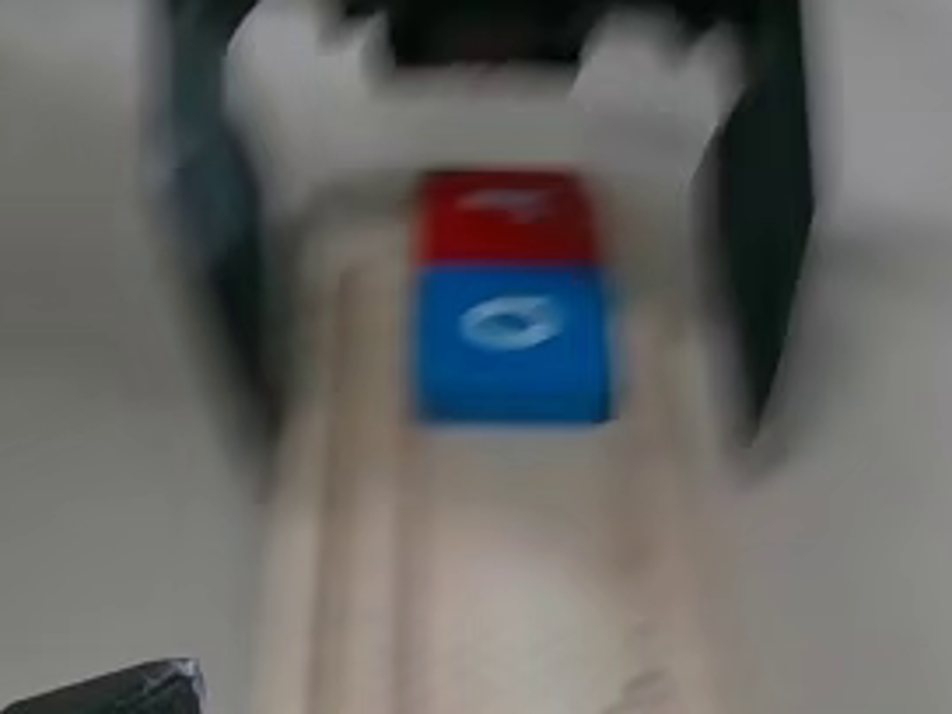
Estimate the blue block seen at (512,341)'s real width, not how big it looks in the image. Tell me briefly. Answer: The width of the blue block seen at (512,341) is 3.0 cm.
